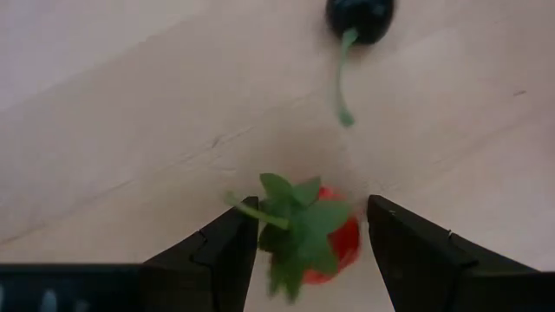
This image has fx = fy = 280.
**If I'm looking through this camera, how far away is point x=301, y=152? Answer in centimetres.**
11.0

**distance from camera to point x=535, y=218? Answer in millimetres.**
114

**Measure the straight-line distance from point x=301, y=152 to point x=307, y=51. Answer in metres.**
0.039

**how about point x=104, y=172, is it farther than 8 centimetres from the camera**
Yes

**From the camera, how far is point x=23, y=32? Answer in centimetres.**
10.5

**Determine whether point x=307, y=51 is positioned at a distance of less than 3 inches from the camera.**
No

